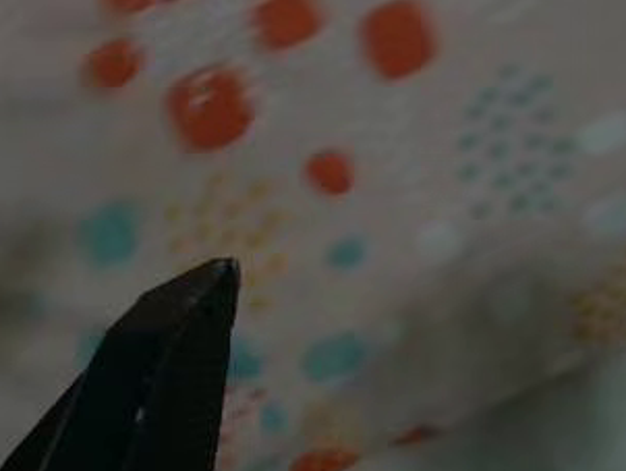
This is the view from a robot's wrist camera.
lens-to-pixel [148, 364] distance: 0.09 metres
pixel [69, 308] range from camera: 0.36 metres
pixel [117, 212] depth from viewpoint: 0.35 metres
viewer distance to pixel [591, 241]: 0.35 metres
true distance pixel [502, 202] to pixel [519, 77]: 0.05 metres
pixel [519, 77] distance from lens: 0.33 metres
